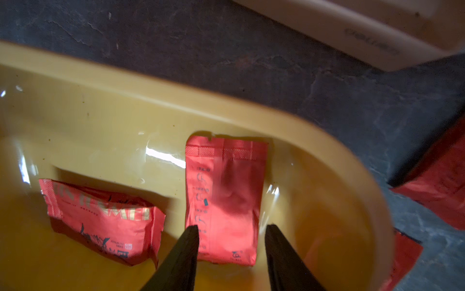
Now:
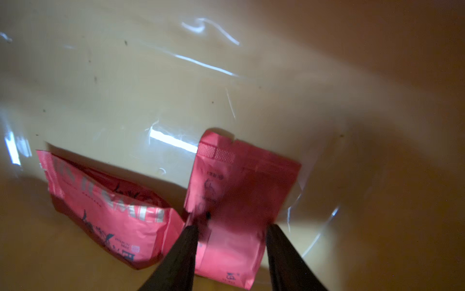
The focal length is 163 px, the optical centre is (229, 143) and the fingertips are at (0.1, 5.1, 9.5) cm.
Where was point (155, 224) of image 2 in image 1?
[143, 221]
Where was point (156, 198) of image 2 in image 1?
[141, 202]
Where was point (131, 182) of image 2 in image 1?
[120, 193]
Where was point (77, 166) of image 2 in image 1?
[75, 186]
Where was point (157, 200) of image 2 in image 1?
[142, 203]
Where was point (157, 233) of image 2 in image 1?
[145, 229]
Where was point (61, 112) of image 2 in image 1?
[60, 141]
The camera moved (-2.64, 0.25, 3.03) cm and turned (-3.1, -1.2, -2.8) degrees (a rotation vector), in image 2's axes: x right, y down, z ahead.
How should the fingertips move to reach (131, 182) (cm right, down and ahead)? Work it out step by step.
Same point in image 1: (120, 193)
Lens distortion: small
Without the rotation = (120, 193) rotated by (3.1, 1.2, 2.8) degrees = (124, 178)
Parallax in x = 124 − 131 = -7 px, too small to triangulate
Depth by eye ≈ 11.0 cm
Right of the camera = (x − centre x) × depth ÷ focal length = (131 − 229) × 11.0 ÷ 163 = -6.6 cm
Down from the camera = (y − centre y) × depth ÷ focal length = (182 − 143) × 11.0 ÷ 163 = 2.6 cm
Offset = (right, down, depth) − fingertips = (-6.6, 2.6, 11.0) − (0.1, 5.1, 9.5) = (-6.7, -2.5, 1.5) cm
Between the fingers? no
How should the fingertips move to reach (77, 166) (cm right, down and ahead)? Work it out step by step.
Same point in image 1: (75, 186)
Lens distortion: small
Without the rotation = (75, 186) rotated by (3.1, 1.2, 2.8) degrees = (81, 169)
Parallax in x = 81 − 77 = 4 px, too small to triangulate
Depth by eye ≈ 10.9 cm
Right of the camera = (x − centre x) × depth ÷ focal length = (77 − 229) × 10.9 ÷ 163 = -10.2 cm
Down from the camera = (y − centre y) × depth ÷ focal length = (166 − 143) × 10.9 ÷ 163 = 1.5 cm
Offset = (right, down, depth) − fingertips = (-10.2, 1.5, 10.9) − (0.1, 5.1, 9.5) = (-10.3, -3.6, 1.4) cm
Between the fingers? no
